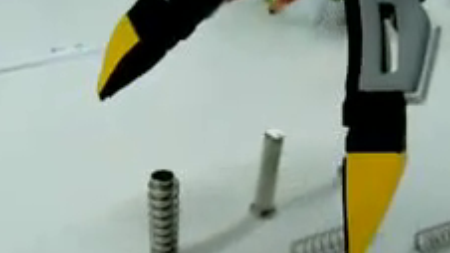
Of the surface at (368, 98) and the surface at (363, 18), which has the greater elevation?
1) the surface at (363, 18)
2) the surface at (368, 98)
1
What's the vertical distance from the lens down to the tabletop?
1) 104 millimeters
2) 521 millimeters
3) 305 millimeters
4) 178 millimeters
4
